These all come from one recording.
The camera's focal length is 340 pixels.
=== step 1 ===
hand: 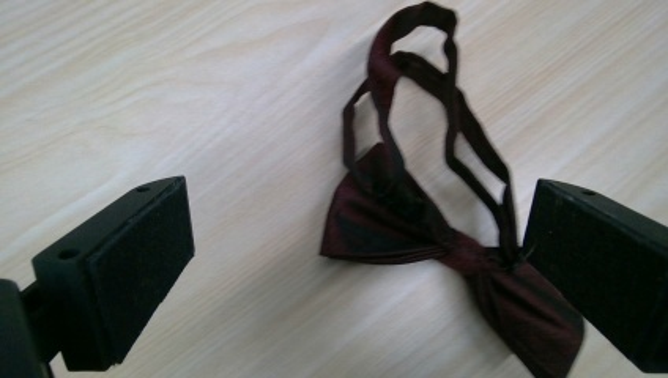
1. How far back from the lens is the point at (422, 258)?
About 14.7 centimeters.
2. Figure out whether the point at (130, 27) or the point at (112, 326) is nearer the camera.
The point at (112, 326).
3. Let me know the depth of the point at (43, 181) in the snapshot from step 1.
About 15.1 centimeters.
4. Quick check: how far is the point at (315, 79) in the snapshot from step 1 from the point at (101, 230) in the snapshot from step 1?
About 12.8 centimeters.
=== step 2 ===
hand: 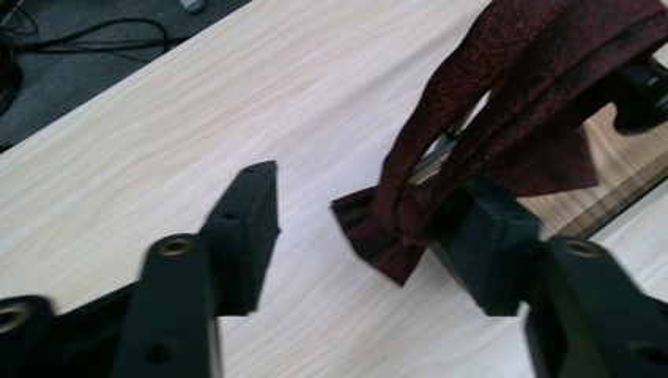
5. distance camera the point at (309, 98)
About 28.8 centimeters.
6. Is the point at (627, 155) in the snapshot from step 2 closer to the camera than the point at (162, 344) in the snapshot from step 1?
No.
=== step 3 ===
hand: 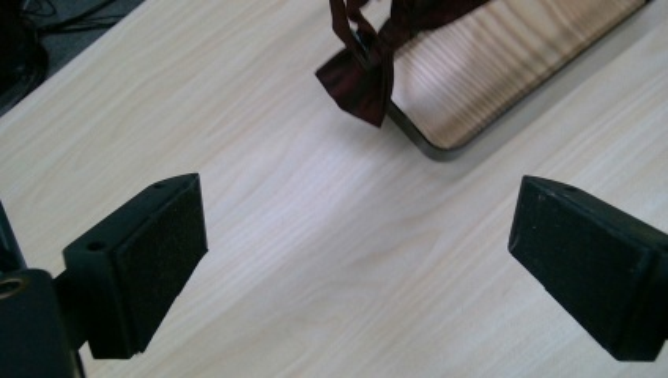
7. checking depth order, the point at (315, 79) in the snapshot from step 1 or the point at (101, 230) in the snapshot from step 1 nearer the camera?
The point at (101, 230) in the snapshot from step 1.
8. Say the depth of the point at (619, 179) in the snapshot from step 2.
About 23.1 centimeters.
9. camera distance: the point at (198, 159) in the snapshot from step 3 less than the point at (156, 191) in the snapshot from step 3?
No.
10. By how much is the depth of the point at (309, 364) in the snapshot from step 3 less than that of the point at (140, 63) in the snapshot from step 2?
89.3 centimeters.
